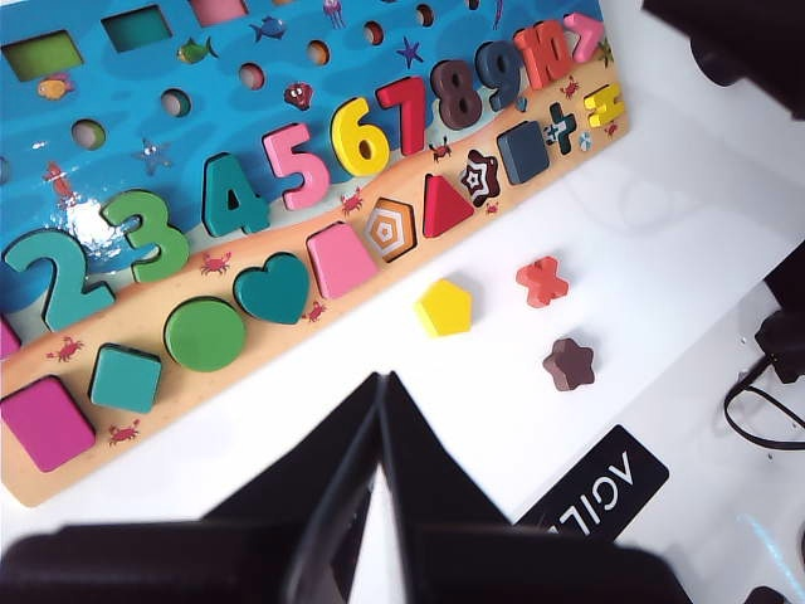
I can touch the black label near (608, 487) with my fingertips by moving 14.3 cm to the right, 23.4 cm down and 21.2 cm forward.
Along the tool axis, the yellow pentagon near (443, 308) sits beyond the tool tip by 18.3 cm.
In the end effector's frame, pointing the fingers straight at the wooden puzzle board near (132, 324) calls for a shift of 12.2 cm to the left and 4.1 cm down.
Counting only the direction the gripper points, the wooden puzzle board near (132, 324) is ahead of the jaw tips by 10.2 cm.
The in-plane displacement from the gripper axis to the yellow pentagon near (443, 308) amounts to 1.6 cm to the right and 7.2 cm down.
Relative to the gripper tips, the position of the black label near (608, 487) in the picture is lower.
